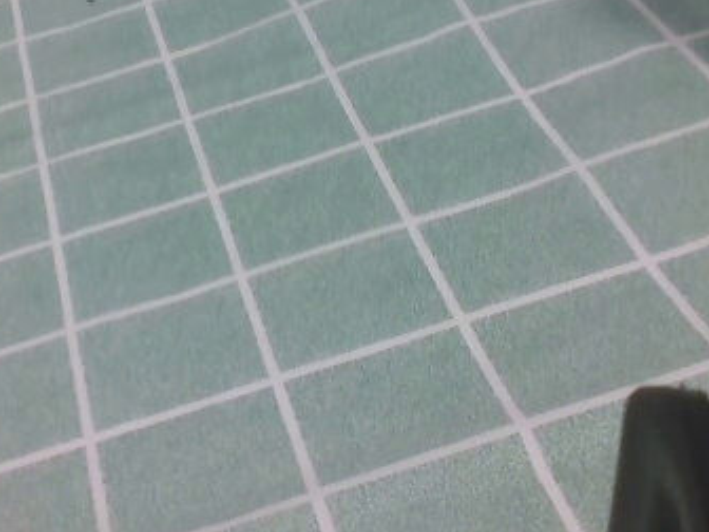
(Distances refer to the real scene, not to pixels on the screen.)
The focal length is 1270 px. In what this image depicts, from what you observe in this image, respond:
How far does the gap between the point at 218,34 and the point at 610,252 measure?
0.17m

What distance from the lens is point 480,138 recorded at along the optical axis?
360mm

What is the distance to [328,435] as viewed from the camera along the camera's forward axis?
290mm

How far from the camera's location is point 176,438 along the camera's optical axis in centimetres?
29.7

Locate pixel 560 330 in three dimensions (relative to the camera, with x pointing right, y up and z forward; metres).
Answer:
(0.047, -0.015, 0.302)

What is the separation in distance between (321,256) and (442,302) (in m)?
0.04

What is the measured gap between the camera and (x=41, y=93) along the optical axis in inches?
16.48

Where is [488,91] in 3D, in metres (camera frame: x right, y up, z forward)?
(0.039, 0.051, 0.375)

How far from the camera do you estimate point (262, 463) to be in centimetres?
28.8

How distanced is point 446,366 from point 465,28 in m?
0.14

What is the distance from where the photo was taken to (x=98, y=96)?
411mm

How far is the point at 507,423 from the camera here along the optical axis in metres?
0.28

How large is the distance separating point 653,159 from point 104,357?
151mm

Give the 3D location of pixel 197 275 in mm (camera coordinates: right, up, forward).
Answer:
(-42, -3, 338)

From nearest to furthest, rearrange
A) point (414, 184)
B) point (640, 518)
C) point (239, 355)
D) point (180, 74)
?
point (640, 518)
point (239, 355)
point (414, 184)
point (180, 74)

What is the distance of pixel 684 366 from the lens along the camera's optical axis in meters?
0.29

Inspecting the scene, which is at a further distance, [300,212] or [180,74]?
[180,74]

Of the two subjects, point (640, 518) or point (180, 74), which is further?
point (180, 74)

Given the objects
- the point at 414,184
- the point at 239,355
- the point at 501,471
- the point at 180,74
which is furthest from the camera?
the point at 180,74

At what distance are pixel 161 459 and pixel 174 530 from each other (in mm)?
21

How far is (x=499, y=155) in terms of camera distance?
353 mm

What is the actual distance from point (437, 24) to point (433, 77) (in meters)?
0.03
